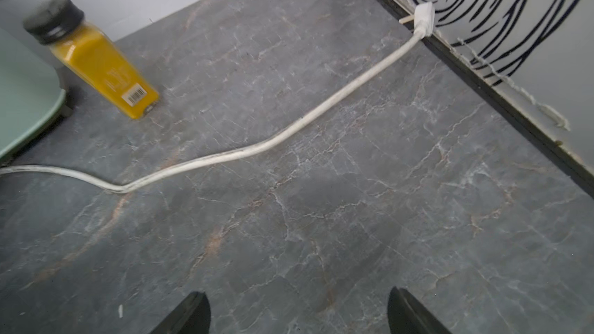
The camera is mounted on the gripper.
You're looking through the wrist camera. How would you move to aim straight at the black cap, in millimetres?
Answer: Left by 201mm, then up by 107mm.
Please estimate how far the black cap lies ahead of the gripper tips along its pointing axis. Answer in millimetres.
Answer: 159mm.
